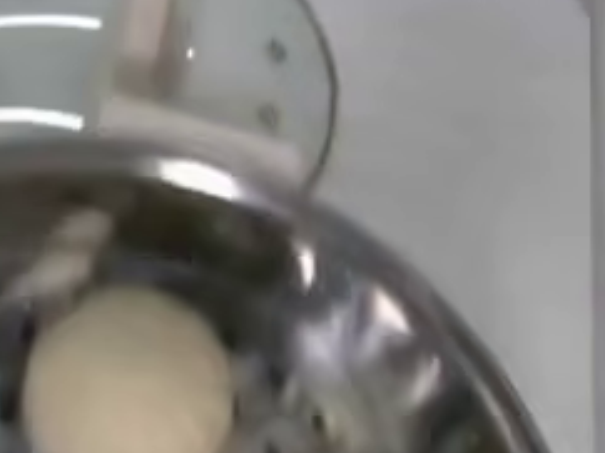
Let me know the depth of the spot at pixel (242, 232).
Around 30.5 cm.
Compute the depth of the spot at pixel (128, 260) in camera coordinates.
It's about 33.0 cm away.
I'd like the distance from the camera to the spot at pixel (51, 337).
The spot at pixel (51, 337) sits about 28.1 cm away.
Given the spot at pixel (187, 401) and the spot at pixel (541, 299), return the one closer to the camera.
Looks like the spot at pixel (187, 401).
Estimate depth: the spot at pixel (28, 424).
27.1 cm, roughly.
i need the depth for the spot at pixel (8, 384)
Roughly 29.0 cm from the viewpoint.
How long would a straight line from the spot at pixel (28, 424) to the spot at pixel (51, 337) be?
About 3.2 cm apart.
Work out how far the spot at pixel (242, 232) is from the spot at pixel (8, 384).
About 10.5 cm, straight-line.
